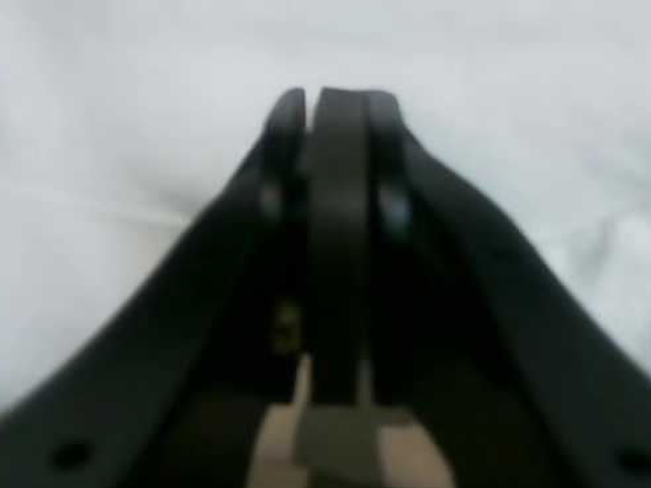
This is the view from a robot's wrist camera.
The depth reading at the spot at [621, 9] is 13 centimeters.
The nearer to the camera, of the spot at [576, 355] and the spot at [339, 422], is the spot at [576, 355].
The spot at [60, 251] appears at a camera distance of 16 centimeters.
